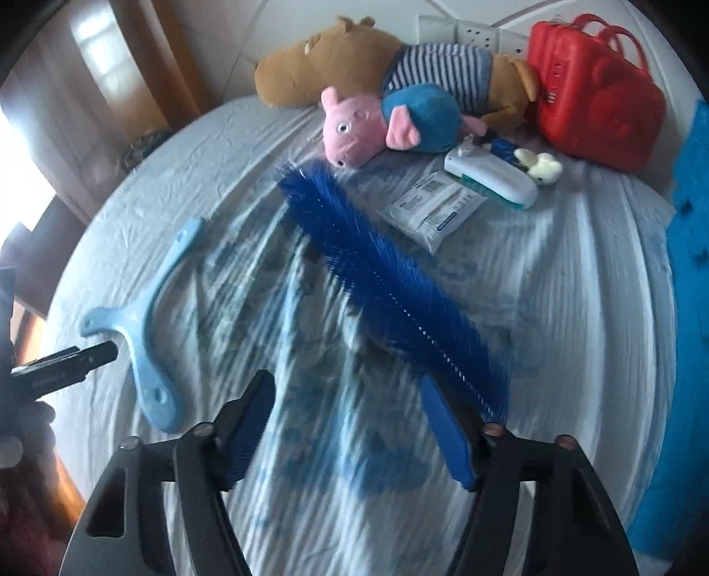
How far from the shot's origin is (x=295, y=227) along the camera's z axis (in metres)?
0.282

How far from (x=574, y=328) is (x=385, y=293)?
188 millimetres

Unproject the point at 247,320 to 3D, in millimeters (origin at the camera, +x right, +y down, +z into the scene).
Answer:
(-94, 17, 240)

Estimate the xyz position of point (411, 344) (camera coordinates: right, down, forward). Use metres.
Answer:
(0.049, 0.033, 0.206)

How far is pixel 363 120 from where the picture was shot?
274 millimetres

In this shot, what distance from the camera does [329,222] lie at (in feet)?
0.831

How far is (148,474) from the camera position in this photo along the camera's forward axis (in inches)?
2.19

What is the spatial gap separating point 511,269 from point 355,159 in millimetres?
214

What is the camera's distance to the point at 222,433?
0.072 m

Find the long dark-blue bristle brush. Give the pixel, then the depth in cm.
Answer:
(395, 288), 21.8 cm

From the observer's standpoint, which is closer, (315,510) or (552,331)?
(315,510)

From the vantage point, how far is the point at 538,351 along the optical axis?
0.624ft

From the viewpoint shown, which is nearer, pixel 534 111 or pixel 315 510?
pixel 315 510

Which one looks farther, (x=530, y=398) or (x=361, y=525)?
(x=530, y=398)

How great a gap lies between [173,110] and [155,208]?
52.0 cm

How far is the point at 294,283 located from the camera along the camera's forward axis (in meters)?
0.251

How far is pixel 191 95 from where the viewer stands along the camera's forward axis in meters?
0.511

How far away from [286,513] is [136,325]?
255 mm
